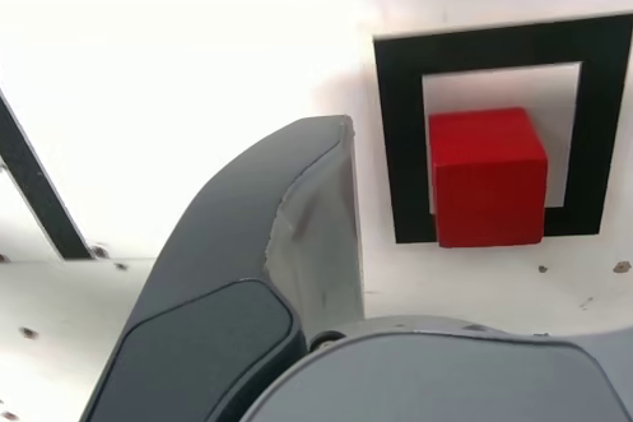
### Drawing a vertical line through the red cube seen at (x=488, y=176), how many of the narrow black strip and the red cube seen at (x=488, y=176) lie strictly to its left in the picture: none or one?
One

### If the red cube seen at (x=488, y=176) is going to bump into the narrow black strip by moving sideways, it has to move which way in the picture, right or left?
Left

